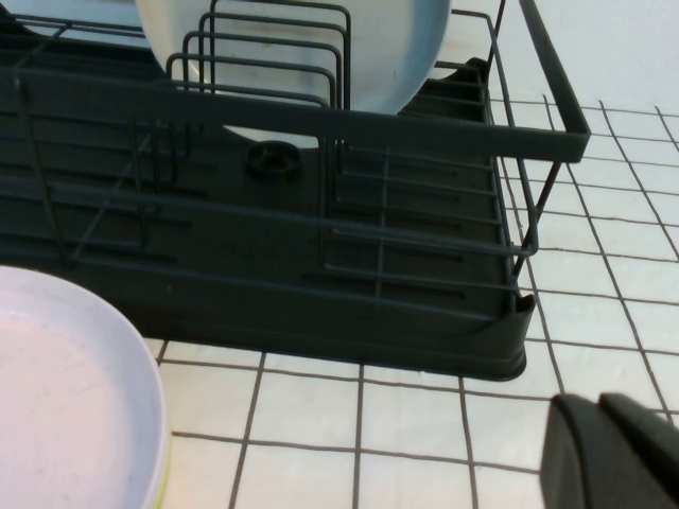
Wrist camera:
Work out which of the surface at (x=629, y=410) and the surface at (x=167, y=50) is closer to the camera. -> The surface at (x=629, y=410)
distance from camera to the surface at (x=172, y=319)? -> 0.348m
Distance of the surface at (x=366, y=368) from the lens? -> 0.343m
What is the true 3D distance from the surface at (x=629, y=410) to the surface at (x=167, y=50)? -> 0.385m
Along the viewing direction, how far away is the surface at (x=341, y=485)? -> 0.290m
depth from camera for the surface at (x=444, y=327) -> 0.339m
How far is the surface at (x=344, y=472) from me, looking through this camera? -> 0.295m
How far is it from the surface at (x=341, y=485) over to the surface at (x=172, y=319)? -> 0.128m
